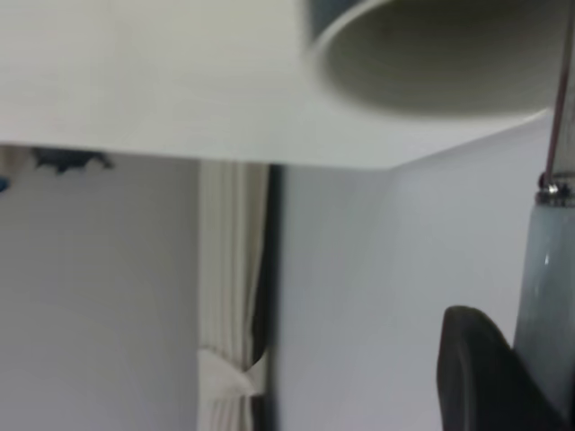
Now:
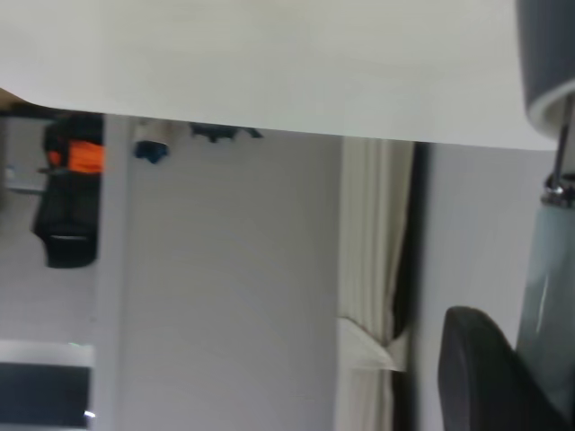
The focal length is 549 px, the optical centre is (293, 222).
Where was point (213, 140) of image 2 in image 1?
[61, 170]
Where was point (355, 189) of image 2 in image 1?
[213, 218]
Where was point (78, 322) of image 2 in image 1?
out of view
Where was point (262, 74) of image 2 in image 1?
[111, 91]
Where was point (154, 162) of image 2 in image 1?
out of view
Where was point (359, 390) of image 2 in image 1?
[221, 419]
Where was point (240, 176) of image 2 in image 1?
[91, 207]
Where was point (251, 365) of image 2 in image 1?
[105, 407]
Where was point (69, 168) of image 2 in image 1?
out of view
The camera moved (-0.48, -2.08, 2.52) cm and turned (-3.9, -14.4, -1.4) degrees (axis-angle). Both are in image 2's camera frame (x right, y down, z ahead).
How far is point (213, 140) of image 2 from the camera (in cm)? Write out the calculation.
In image 1: (61, 170)
Lens distortion: small
Corrected for the turn = (61, 170) rotated by (3.9, 14.4, 1.4) degrees = (211, 133)
Disparity in y = 133 − 140 = -7 px, too small to triangulate
Depth by eye ≈ 143.0 cm
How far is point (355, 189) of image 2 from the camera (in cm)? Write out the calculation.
In image 1: (213, 218)
Lens distortion: small
Corrected for the turn = (213, 218) rotated by (3.9, 14.4, 1.4) degrees = (352, 180)
Disparity in y = 180 − 189 = -9 px, too small to triangulate
Depth by eye ≈ 125.5 cm
